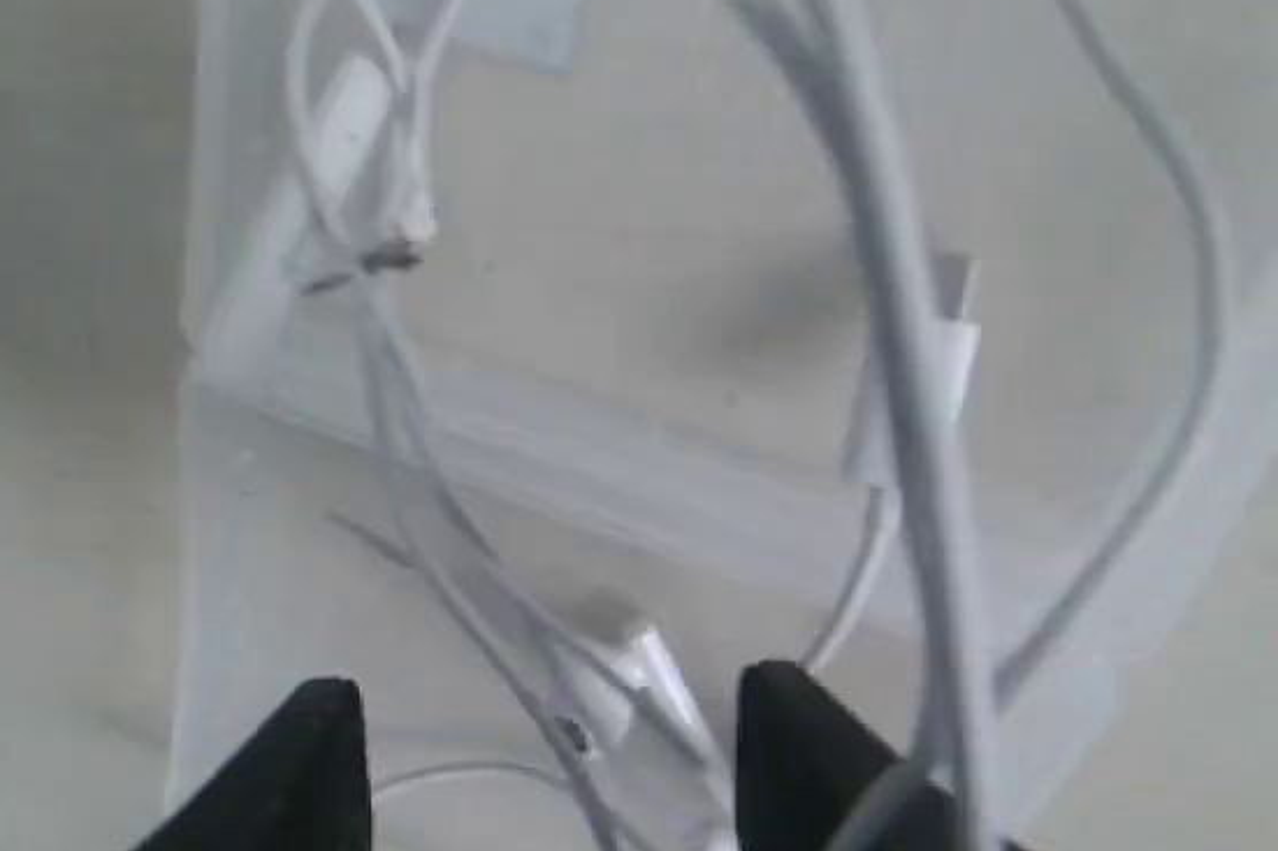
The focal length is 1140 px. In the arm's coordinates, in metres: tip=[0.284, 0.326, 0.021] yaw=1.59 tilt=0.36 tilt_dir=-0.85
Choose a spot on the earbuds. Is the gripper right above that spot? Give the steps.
Earbuds: pixel (629, 657)
Going straight down, the gripper lands at: (626, 529)
Error right in the picture ≈ 0.002 m
Error up in the picture ≈ -0.022 m
Picture right, in the arm's axes = (cos(yaw), sin(yaw)) = (cos(1.59), sin(1.59)) = (-0.019, 1.000)
Picture up, in the arm's axes = (-sin(yaw), cos(yaw)) = (-1.000, -0.019)
Move = error right · picture right + error up · picture up = 0.002 · (-0.019, 1.000) + (-0.022) · (-1.000, -0.019) = (0.022, 0.002) m
Target = tip + move = (0.284, 0.326) + (0.022, 0.002) = (0.306, 0.328) m
Distance to move = √(0.022² + 0.002²) = 0.022 m
Lined up (within 0.02 m)? 0.022 ≥ 0.02, so no
